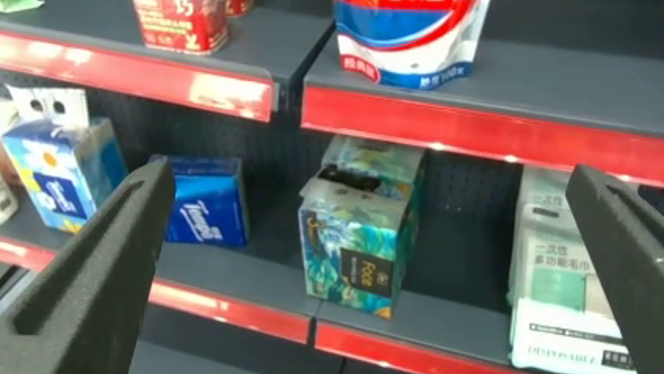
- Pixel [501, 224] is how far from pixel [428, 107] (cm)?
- roughly 48.6 cm
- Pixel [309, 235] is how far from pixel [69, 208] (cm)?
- roughly 38.6 cm
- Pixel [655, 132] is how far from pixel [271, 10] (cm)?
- roughly 40.1 cm
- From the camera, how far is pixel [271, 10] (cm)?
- roughly 58.1 cm
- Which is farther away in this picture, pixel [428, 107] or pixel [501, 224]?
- pixel [501, 224]
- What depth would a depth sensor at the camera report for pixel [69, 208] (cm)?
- roughly 77.5 cm
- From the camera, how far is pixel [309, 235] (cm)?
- roughly 66.1 cm
